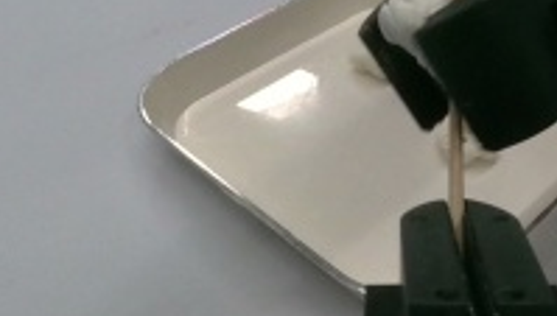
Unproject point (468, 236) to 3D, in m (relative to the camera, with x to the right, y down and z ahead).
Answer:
(0.030, 0.012, 0.093)

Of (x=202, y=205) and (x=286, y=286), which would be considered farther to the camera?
(x=202, y=205)

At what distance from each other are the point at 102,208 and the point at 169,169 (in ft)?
0.088

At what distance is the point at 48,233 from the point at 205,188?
0.173ft

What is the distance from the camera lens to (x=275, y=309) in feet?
0.592

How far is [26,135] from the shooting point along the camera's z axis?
26.0cm

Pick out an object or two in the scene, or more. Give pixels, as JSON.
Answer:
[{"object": "wooden skewer", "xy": [454, 171]}]

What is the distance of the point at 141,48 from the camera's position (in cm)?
29.8

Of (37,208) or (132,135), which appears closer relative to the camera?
(37,208)

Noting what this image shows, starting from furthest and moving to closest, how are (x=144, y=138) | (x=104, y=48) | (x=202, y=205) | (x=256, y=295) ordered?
(x=104, y=48) > (x=144, y=138) > (x=202, y=205) > (x=256, y=295)

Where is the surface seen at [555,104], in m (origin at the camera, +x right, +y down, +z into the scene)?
(0.045, -0.009, 0.094)

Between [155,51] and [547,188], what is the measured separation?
0.604 feet

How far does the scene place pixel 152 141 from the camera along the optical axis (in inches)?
9.73

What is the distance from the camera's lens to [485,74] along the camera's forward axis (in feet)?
0.304

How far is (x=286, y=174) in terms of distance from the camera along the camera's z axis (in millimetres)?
220

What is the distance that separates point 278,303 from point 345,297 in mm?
20

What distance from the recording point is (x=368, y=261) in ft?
0.610

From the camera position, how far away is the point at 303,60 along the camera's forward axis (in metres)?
0.271
